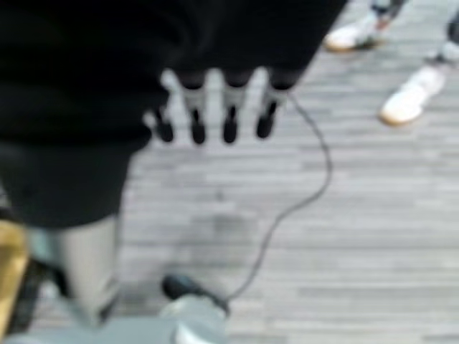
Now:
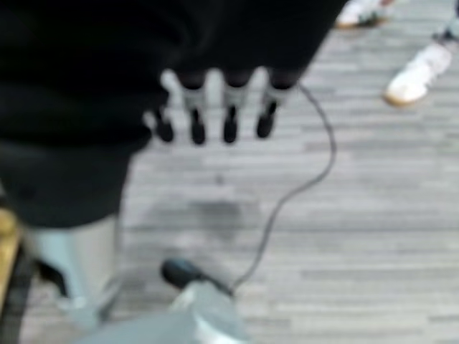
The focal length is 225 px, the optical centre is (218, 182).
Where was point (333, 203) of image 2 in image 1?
[330, 220]
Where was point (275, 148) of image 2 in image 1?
[273, 167]
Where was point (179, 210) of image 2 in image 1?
[180, 226]
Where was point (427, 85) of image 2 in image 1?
[422, 105]
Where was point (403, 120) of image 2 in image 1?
[398, 139]
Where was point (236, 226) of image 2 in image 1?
[234, 242]
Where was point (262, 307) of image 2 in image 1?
[259, 323]
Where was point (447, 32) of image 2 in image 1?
[439, 56]
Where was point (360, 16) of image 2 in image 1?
[356, 40]
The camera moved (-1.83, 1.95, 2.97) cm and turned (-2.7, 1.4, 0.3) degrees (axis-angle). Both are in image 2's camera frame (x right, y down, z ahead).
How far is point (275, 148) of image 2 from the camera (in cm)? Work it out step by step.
In image 1: (273, 167)
Lens distortion: small
Corrected for the turn = (273, 167) rotated by (2.7, -1.4, -0.3) degrees = (267, 156)
Shift in x = 267 - 275 = -8 px, too small to triangulate
Depth ~ 72.8 cm
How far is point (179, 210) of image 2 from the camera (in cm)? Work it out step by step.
In image 1: (180, 226)
Lens distortion: small
Corrected for the turn = (180, 226) rotated by (2.7, -1.4, -0.3) degrees = (175, 215)
Shift in y = 215 - 210 = 5 px, too small to triangulate
Depth ~ 67.1 cm
